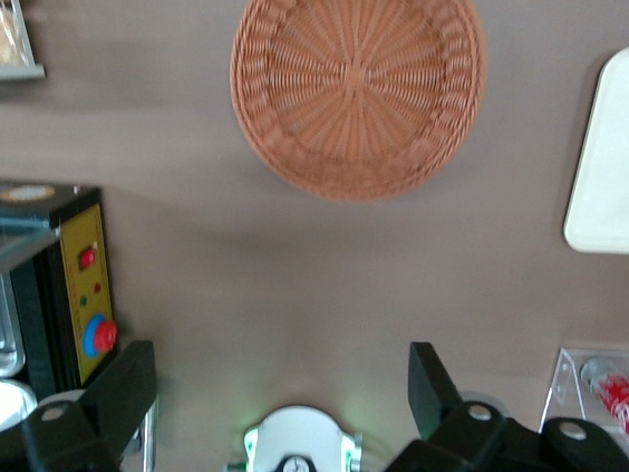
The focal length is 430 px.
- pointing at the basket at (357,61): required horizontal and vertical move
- 6.3 cm right and 17.0 cm up
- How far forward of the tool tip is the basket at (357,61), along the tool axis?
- 40.0 cm
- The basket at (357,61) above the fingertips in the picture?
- yes
